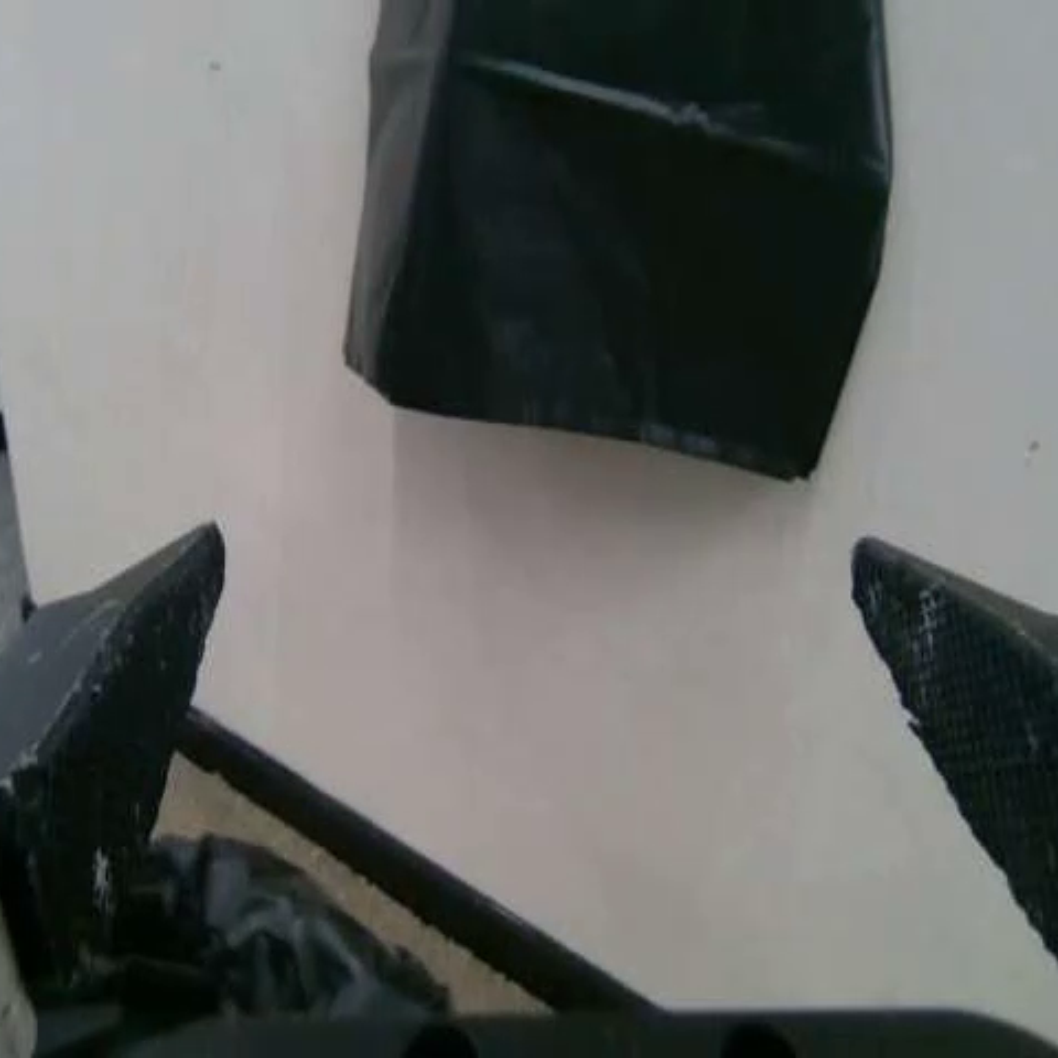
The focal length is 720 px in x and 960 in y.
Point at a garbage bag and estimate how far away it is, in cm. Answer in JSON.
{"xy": [624, 203], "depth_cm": 33.4}
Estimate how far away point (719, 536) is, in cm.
42.5
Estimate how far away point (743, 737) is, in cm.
45.7
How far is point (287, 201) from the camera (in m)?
0.485
